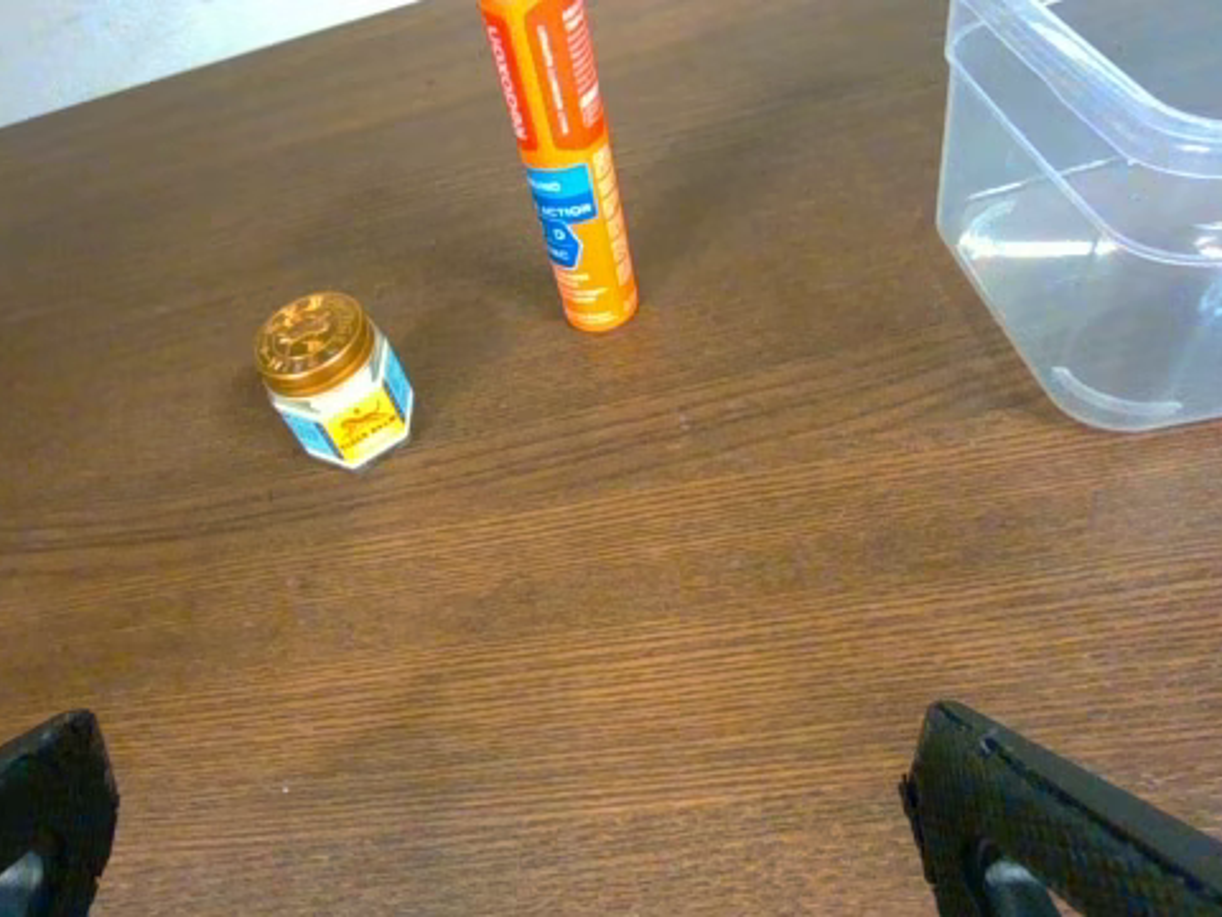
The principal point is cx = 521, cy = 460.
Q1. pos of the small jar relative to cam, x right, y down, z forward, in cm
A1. (-6.1, -3.2, 26.1)

